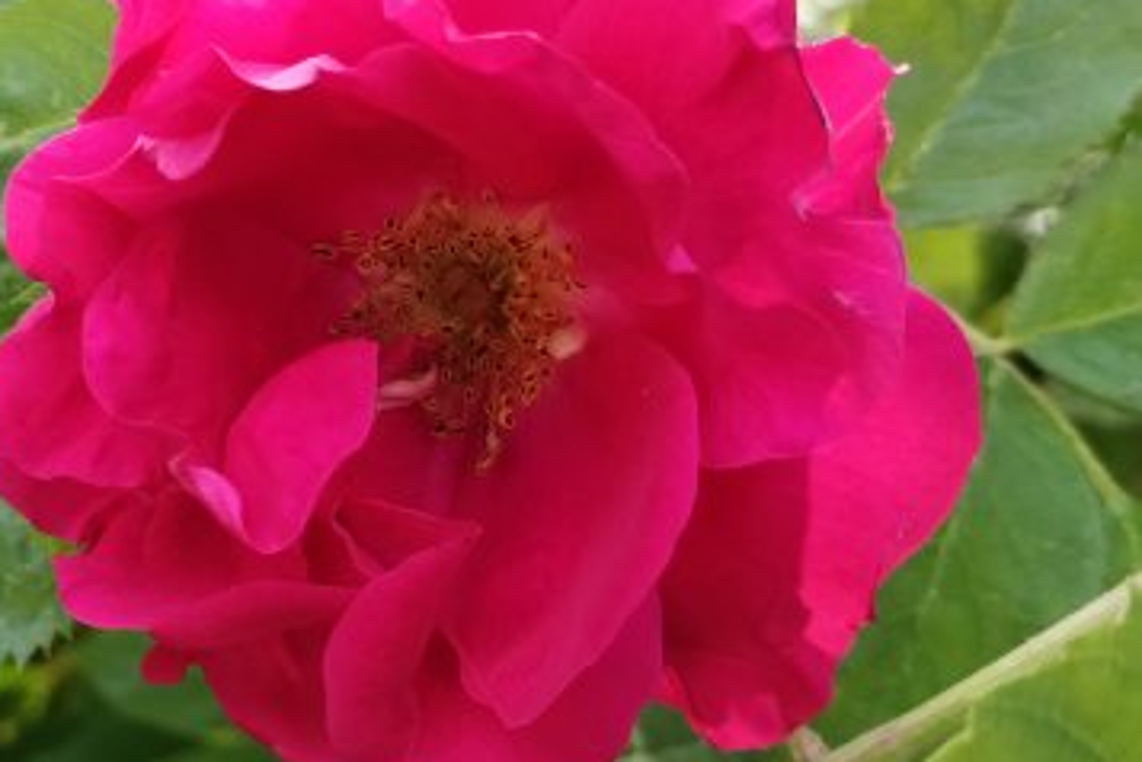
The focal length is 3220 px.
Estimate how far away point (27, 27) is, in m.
0.259
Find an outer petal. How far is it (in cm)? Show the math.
Pixel: (814, 545)
Opposite edges: (689, 715), (964, 340)
Size in pixels = sqrt((964 - 689)^2 + (715 - 340)^2) = 465 px
Real size: about 3.4 cm
Depth = focal length * real size / size in pixels = 3220 * 3.4 / 465 = 23.5 cm
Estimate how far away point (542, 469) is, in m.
0.238
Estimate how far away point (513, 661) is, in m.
0.225
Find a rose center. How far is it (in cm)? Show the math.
Pixel: (465, 312)
Opposite edges: (414, 209), (516, 417)
Size in pixels = sqrt((516 - 414)^2 + (417 - 209)^2) = 232 px
Real size: about 1.8 cm
Depth = focal length * real size / size in pixels = 3220 * 1.8 / 232 = 25.0 cm
